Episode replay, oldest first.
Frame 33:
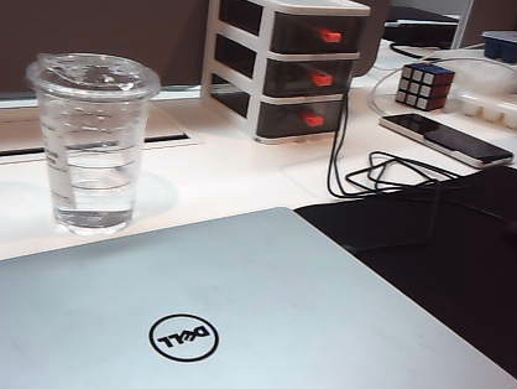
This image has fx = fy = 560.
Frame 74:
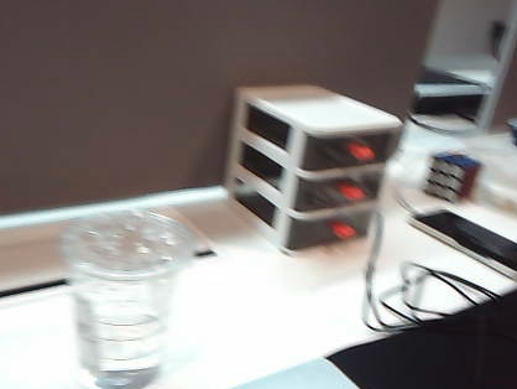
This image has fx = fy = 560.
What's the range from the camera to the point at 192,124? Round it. 0.69 meters
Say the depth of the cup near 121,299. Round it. 0.36 meters
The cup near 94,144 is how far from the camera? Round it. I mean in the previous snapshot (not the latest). 0.39 meters
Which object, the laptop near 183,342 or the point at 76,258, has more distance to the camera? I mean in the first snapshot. The point at 76,258
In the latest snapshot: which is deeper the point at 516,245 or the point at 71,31 The point at 516,245
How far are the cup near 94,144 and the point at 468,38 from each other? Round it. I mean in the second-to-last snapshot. 0.84 meters
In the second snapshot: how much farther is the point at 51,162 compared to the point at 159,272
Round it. 0.25 meters
